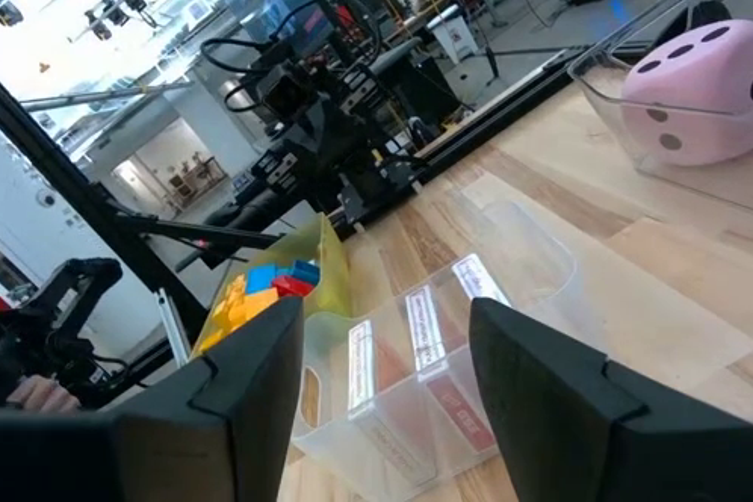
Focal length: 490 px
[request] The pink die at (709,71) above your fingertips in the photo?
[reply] yes
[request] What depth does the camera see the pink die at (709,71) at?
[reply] ~33.7 cm
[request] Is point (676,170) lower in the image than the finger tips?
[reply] no
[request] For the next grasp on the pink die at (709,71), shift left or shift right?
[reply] right
